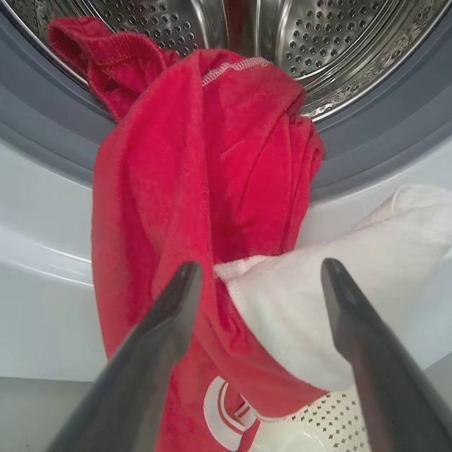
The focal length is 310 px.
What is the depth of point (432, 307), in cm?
25.2
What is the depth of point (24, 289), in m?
0.208
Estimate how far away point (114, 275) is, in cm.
16.3
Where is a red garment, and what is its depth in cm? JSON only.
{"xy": [177, 190], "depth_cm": 14.5}
